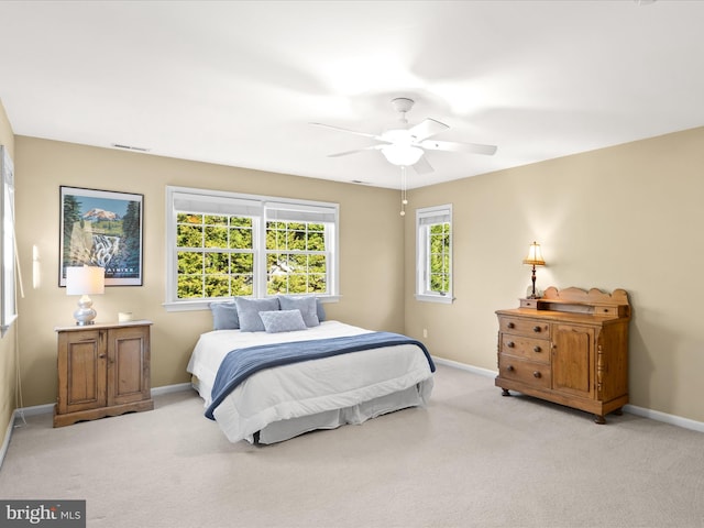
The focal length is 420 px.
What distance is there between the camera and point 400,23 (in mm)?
2105

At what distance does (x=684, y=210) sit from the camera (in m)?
3.72

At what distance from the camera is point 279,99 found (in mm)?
3049

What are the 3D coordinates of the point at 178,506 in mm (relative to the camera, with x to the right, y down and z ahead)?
(-1003, 1405, 2461)

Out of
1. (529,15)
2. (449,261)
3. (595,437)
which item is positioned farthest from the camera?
(449,261)

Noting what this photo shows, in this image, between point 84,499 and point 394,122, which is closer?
point 84,499

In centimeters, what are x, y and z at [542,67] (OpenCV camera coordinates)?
(114, -118, 255)

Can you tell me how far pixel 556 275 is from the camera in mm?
4691

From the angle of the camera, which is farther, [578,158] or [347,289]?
[347,289]

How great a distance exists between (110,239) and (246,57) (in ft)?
9.21

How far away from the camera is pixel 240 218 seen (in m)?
5.25

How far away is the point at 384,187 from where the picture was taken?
21.2 ft

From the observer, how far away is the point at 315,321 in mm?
5164

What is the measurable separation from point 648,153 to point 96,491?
16.8 feet

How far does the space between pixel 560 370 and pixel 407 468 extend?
2013 mm

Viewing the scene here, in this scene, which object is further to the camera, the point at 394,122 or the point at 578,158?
the point at 578,158

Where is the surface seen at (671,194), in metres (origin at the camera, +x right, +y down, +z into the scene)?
(2.85, -0.62, 3.79)

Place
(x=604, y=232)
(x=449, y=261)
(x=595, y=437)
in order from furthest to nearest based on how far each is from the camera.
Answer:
(x=449, y=261), (x=604, y=232), (x=595, y=437)

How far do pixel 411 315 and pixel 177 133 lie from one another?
13.7 ft

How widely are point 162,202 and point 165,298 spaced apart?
1046 mm

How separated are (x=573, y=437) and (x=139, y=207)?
183 inches

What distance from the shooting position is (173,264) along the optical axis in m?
4.70

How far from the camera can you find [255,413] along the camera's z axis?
3211 mm
